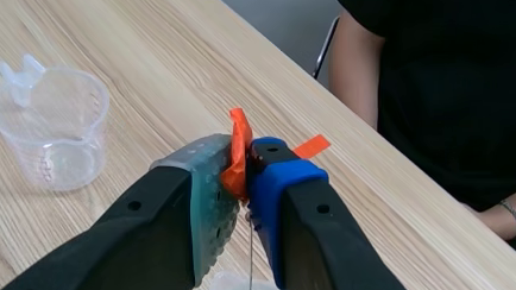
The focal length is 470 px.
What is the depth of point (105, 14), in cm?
61.2
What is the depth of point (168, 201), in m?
0.092
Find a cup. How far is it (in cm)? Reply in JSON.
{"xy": [46, 111], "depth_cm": 44.5}
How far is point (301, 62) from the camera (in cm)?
109.9
